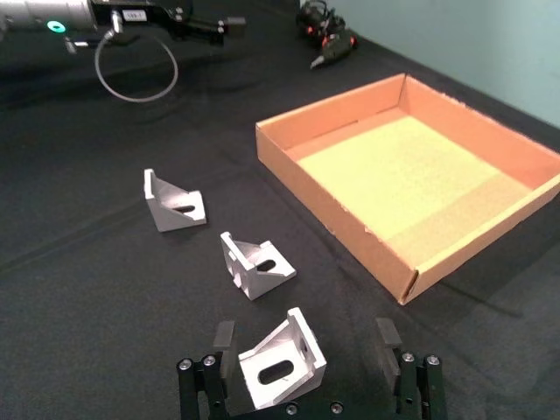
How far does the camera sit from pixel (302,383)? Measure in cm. It's roughly 18.1 cm from the lens.
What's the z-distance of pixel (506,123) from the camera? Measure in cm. 40.5 cm or so.
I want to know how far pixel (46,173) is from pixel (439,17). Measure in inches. It comes to 31.5 in.
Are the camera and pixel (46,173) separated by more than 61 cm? nope
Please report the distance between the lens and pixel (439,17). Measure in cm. 73.9 cm or so.
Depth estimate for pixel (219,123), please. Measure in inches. It's about 15.6 in away.
